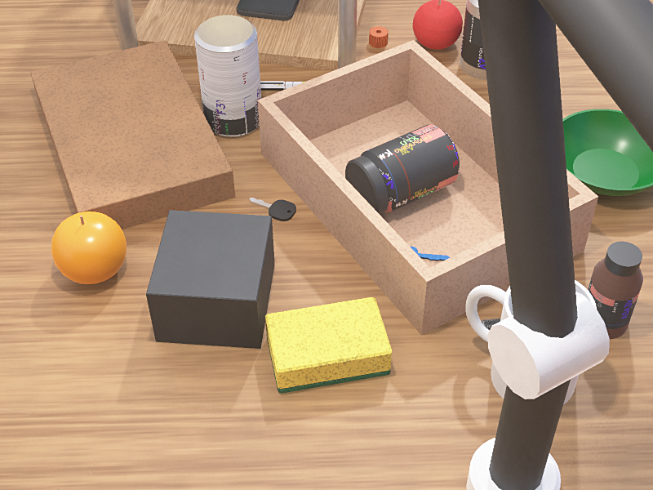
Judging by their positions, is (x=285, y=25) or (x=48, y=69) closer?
(x=48, y=69)

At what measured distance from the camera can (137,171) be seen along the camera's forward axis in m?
1.027

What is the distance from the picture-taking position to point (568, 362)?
64.7 cm

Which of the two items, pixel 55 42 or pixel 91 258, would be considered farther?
pixel 55 42

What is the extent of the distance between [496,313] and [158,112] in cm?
42.8

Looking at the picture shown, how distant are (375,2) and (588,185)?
1.431 feet

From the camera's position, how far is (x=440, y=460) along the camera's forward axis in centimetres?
83.7

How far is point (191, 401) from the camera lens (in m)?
0.879

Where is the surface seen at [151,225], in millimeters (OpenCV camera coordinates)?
(-180, -20, 1029)

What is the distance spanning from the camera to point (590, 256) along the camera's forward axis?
996 millimetres

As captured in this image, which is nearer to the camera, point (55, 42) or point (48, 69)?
point (48, 69)

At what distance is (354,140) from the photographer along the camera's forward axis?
1.114 m

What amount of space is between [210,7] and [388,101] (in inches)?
11.37

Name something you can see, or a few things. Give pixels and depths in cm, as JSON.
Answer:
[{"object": "bottle", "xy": [617, 286], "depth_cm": 87.6}, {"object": "box", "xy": [131, 135], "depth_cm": 106.6}]

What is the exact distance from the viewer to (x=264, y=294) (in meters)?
0.918

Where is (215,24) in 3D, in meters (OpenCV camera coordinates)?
(-0.117, -0.234, 1.064)

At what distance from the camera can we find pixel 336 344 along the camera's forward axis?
879 mm

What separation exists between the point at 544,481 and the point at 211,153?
18.93 inches
